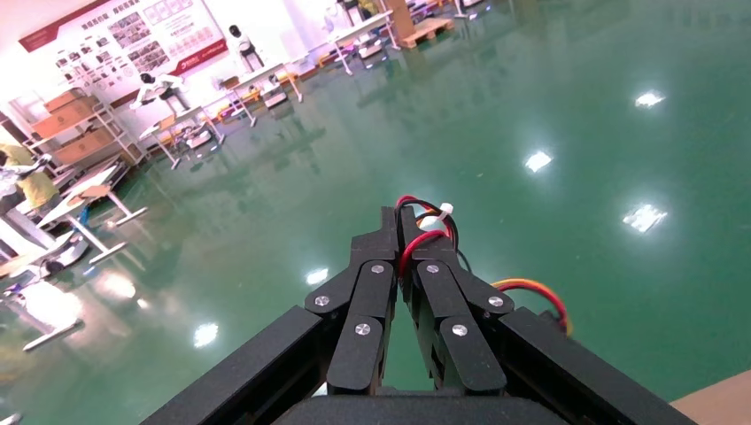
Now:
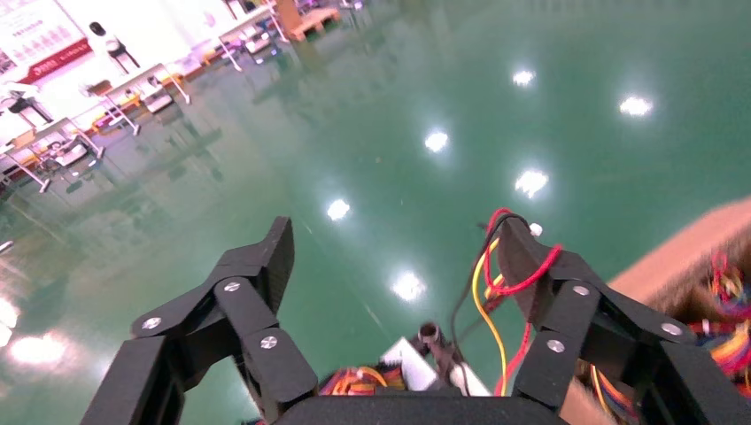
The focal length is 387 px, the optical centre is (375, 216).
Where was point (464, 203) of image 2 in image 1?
[563, 229]
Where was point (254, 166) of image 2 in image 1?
[352, 165]
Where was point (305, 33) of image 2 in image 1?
[417, 41]
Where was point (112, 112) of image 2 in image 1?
[235, 104]
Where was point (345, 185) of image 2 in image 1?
[438, 195]
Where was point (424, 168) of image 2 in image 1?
[522, 188]
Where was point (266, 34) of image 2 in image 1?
[378, 41]
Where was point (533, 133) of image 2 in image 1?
[654, 163]
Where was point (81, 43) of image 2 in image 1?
[219, 43]
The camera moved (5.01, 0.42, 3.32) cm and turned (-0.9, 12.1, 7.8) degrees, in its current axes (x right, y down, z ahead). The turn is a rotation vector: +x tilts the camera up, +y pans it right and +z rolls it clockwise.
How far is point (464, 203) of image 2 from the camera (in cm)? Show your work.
In image 1: (563, 229)
Lens distortion: small
With the camera's turn undone = (563, 229) rotated by (0.9, -12.1, -7.8) degrees = (470, 204)
Parallax in x = 470 − 464 = 6 px, too small to triangulate
Estimated depth ≈ 209.2 cm
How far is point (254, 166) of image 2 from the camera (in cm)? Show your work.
In image 1: (352, 165)
Lens distortion: small
With the camera's turn undone = (352, 165) rotated by (0.9, -12.1, -7.8) degrees = (260, 166)
Parallax in x = 260 − 254 = 6 px, too small to triangulate
Estimated depth ≈ 323.5 cm
